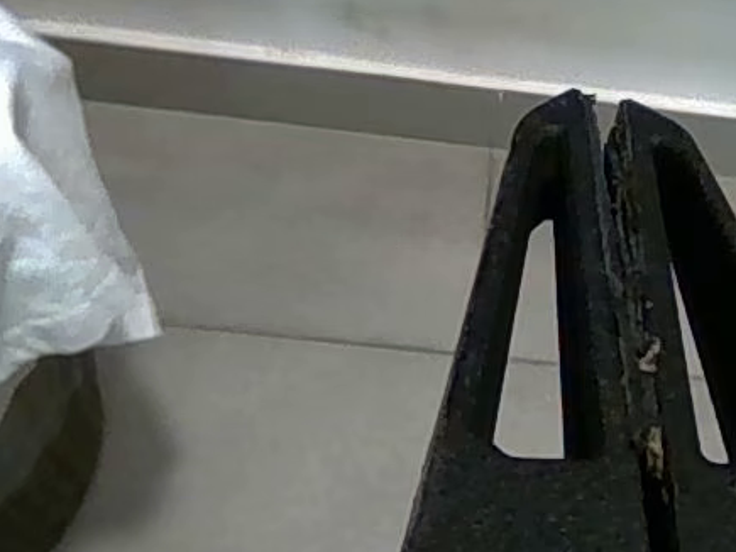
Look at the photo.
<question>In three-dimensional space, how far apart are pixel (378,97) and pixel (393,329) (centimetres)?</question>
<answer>22.9 centimetres</answer>
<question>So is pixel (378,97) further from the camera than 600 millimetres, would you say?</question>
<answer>yep</answer>
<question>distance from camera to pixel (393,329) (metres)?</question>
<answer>0.943 metres</answer>
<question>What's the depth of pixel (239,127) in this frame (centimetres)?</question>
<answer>106.8 centimetres</answer>
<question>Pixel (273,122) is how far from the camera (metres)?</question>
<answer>1.069 metres</answer>
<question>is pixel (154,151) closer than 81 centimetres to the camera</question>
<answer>nope</answer>
